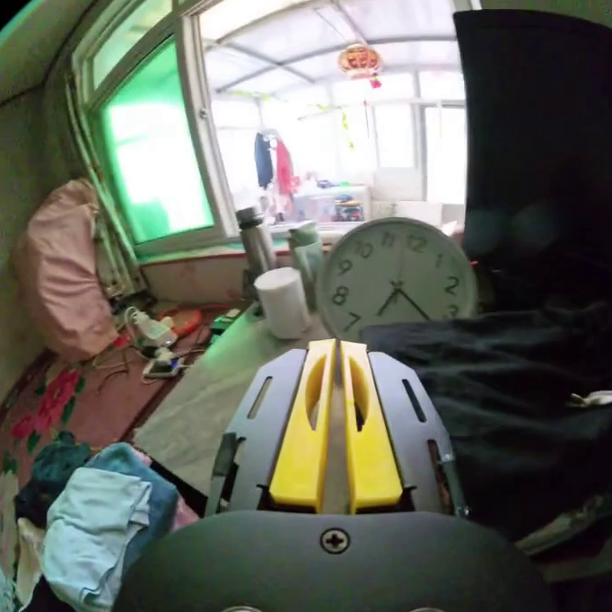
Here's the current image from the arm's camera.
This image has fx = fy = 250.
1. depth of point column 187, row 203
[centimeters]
129.3 centimeters or so.
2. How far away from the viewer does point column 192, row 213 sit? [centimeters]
130.6 centimeters, roughly.
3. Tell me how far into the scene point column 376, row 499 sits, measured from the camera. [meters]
It's 0.051 meters away.
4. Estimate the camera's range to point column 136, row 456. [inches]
Roughly 16.4 inches.
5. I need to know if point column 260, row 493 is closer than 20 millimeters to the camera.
no
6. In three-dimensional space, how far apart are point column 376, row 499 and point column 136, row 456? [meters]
Somewhere around 0.598 meters.
